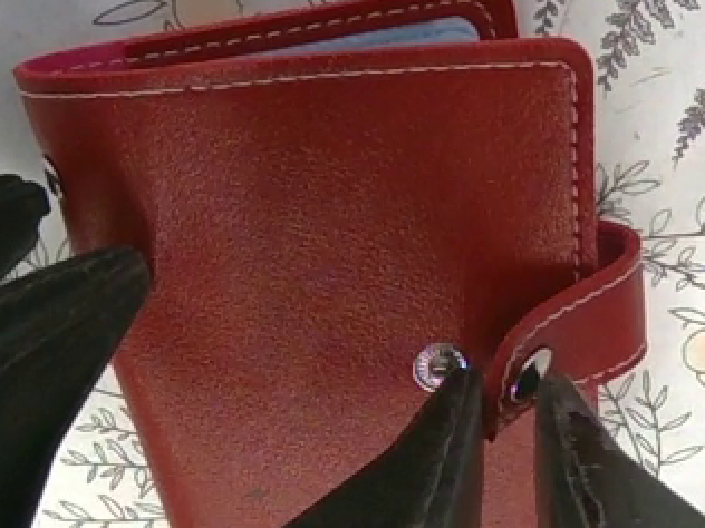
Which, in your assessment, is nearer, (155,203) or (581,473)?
(581,473)

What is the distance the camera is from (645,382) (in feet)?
0.578

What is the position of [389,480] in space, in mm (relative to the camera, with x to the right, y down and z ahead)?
(4, 22, 99)

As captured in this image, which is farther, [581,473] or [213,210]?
[213,210]

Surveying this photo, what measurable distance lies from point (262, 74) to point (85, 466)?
3.44 inches

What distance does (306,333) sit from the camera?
0.502ft

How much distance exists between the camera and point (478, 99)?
0.436 ft

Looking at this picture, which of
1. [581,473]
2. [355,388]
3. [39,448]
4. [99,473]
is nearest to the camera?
[581,473]

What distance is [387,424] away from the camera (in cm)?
15.9

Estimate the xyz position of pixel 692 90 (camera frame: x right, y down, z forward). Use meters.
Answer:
(0.056, -0.029, 0.152)

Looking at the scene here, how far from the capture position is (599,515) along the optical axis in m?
0.086

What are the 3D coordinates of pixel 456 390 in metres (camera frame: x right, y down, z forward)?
(0.015, 0.017, 0.132)

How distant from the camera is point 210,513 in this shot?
0.568 ft

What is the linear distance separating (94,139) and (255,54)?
0.026 m

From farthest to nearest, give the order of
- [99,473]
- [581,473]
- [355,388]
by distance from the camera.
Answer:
[99,473] → [355,388] → [581,473]

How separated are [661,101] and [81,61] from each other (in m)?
0.089

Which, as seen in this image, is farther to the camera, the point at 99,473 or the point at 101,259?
the point at 99,473

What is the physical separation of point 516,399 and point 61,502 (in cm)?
9.2

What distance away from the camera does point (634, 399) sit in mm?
178

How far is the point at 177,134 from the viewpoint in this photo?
140 millimetres

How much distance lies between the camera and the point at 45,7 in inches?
5.87

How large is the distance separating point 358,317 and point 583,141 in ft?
0.144

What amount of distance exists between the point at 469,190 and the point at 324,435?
0.050 meters
